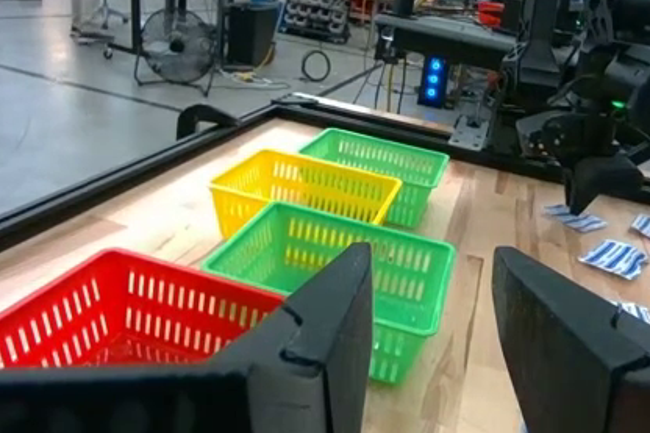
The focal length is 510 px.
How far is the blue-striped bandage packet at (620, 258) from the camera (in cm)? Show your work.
Real size: about 5.1 cm
Opposite edges: (594, 249), (640, 266)
Size in the image = sqrt((640 - 594)^2 + (266 - 249)^2) = 49 px
Depth = focal length * real size / size in the image = 510 * 5.1 / 49 = 53.1 cm
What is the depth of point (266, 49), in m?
3.698
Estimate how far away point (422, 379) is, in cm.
35.1
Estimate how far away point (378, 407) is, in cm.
32.2
